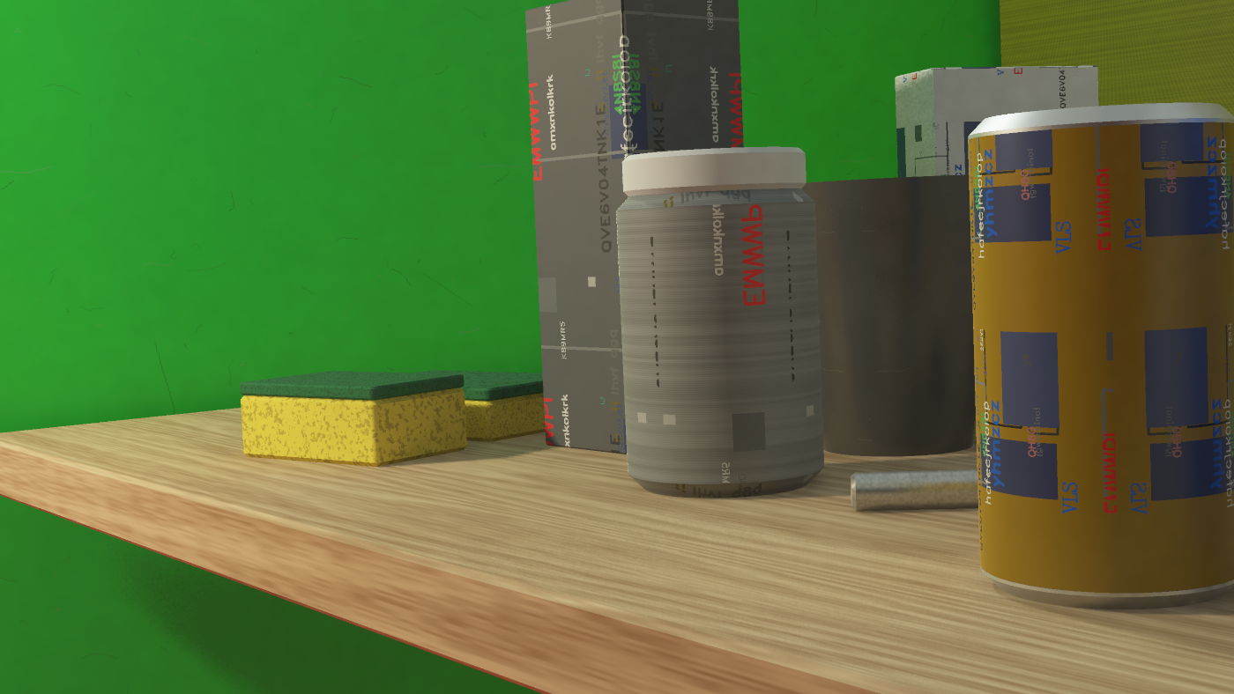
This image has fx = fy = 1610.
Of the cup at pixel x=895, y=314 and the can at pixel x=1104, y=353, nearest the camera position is the can.
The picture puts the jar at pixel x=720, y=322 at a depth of 57.1 cm.
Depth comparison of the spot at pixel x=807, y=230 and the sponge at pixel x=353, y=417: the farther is the sponge at pixel x=353, y=417.
